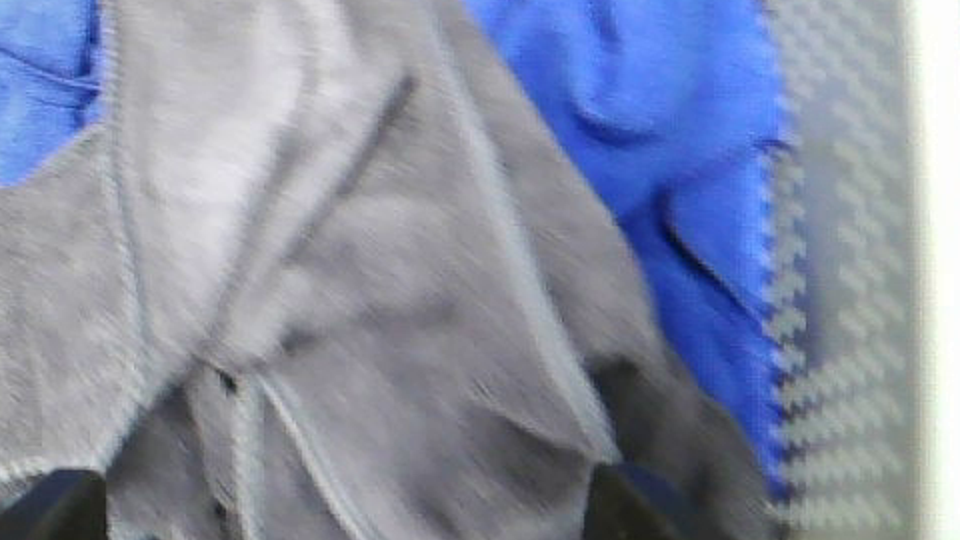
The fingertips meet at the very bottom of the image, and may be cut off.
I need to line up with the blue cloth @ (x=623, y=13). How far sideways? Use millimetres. 81 mm to the right
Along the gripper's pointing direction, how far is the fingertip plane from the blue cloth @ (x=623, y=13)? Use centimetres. around 18.1 cm
